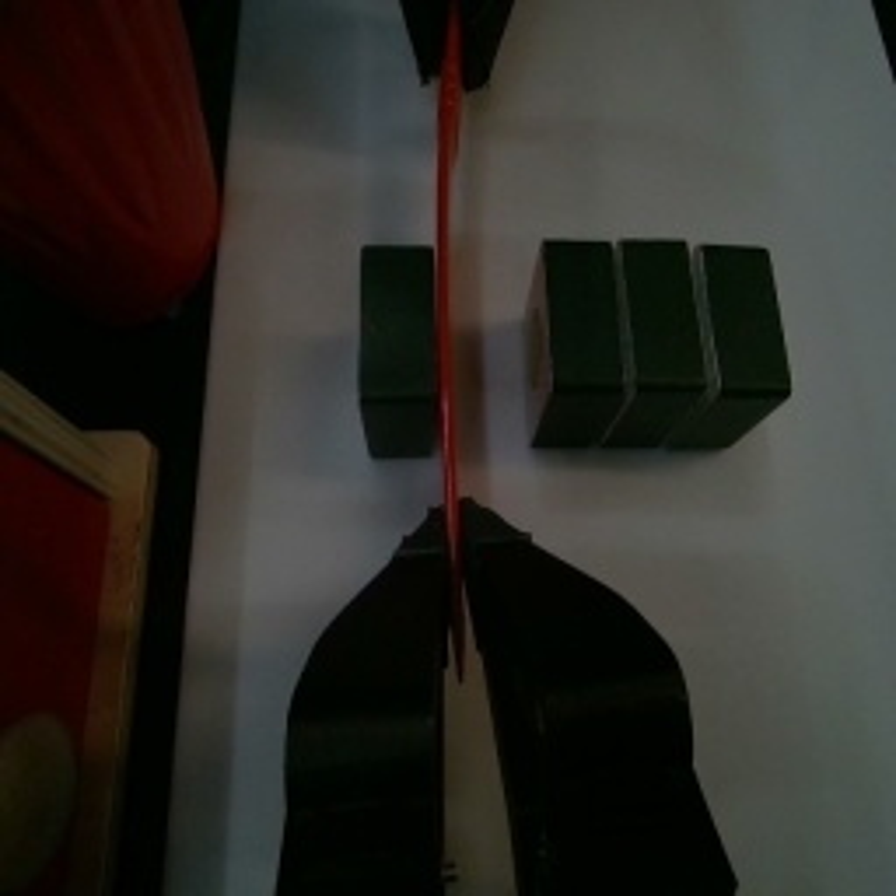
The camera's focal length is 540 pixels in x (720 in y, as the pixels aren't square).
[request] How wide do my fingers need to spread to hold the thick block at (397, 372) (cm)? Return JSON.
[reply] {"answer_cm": 1.8}
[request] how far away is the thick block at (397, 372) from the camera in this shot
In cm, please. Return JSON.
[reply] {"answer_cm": 13.0}
